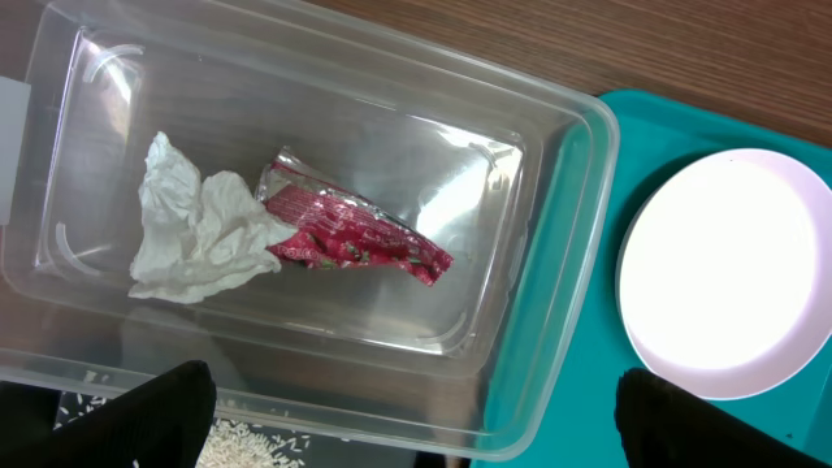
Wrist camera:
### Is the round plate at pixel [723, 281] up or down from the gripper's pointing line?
It's down.

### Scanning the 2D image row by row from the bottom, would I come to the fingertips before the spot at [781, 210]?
Yes.

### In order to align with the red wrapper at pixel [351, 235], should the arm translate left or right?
It's left for the red wrapper at pixel [351, 235].

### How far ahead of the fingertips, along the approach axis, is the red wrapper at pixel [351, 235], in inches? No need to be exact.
Close to 6 in.

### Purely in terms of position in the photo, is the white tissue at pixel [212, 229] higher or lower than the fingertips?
In the photo, the white tissue at pixel [212, 229] appears higher than the fingertips.

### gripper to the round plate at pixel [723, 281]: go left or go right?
I'd say right.

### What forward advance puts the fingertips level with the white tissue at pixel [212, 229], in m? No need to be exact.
Close to 0.14 m.

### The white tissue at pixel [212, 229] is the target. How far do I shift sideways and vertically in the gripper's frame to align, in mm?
Go 116 mm left and 30 mm down.

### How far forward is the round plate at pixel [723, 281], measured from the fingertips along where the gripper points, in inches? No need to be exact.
Estimated 8 in.

